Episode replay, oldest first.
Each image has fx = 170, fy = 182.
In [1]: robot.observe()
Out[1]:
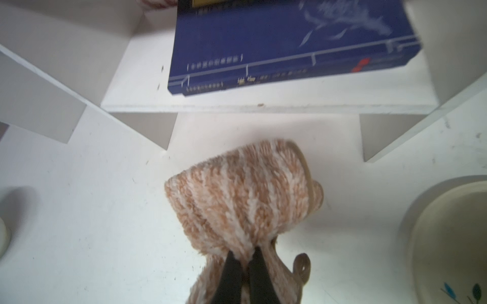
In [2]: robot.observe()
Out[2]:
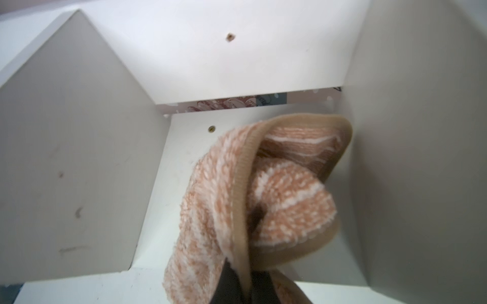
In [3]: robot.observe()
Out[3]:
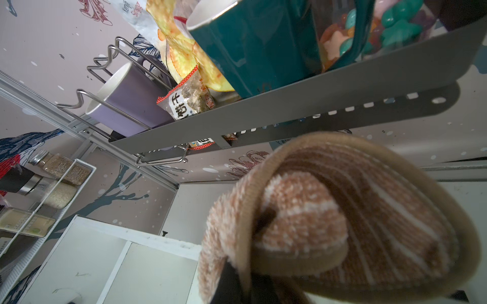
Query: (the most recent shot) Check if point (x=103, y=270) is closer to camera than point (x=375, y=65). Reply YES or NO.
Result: NO
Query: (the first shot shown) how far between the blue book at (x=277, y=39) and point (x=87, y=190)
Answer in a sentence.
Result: Between the blue book at (x=277, y=39) and point (x=87, y=190), the distance is 37.9 centimetres.
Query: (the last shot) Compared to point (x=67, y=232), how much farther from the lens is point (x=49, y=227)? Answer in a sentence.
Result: Point (x=49, y=227) is farther from the camera than point (x=67, y=232) by 12.1 centimetres.
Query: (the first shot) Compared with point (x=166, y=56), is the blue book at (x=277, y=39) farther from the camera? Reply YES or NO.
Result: NO
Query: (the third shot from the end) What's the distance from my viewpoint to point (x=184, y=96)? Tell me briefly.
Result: The picture puts point (x=184, y=96) at a depth of 17.1 centimetres.
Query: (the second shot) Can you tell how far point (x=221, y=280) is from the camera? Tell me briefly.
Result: The camera depth at point (x=221, y=280) is 6.6 centimetres.
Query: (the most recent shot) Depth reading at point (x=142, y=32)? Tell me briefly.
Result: Along the camera's viewing axis, point (x=142, y=32) is 18.9 centimetres out.
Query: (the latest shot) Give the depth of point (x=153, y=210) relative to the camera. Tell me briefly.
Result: From the lens, point (x=153, y=210) is about 73.0 centimetres away.
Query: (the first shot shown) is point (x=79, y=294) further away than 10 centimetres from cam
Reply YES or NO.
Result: YES
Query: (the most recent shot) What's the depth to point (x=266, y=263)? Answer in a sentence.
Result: Seen from the camera, point (x=266, y=263) lies at a depth of 6.8 centimetres.
